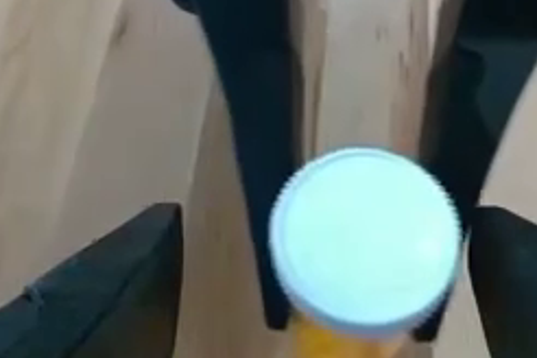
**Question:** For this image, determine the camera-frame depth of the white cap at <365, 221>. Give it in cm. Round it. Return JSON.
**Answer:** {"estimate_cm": 9}

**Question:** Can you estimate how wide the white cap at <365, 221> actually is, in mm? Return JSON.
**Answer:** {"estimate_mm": 24}

